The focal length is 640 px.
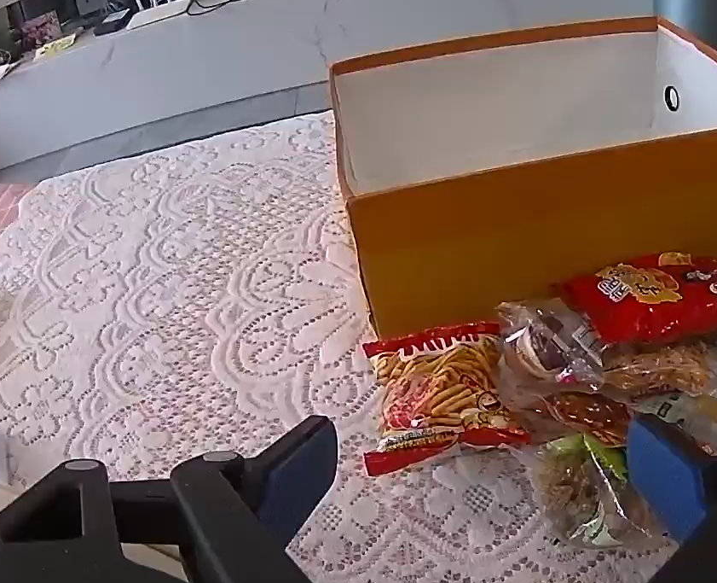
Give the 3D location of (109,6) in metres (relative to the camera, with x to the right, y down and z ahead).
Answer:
(-0.876, -0.928, 1.876)

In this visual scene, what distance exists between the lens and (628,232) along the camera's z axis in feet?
1.183

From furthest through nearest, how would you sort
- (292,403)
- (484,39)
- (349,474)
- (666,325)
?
(484,39)
(292,403)
(349,474)
(666,325)

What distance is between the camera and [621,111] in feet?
1.751

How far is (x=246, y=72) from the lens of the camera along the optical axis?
182.3 cm

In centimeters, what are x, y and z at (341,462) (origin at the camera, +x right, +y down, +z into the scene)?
(-1.2, 9.6, 35.3)

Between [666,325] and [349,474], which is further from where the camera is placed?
[349,474]

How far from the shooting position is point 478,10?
1.716 meters

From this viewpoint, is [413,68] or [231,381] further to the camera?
[413,68]

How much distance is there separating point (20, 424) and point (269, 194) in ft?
0.995

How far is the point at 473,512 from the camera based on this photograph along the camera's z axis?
0.311m

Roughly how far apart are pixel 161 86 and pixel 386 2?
72.7cm

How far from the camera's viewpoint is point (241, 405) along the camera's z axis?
0.401 metres

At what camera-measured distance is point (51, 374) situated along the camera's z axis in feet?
1.515

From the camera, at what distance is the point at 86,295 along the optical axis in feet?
1.734

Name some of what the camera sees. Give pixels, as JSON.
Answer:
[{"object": "white lace cloth", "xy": [154, 284]}]

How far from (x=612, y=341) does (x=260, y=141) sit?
19.03 inches

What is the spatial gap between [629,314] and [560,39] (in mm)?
290
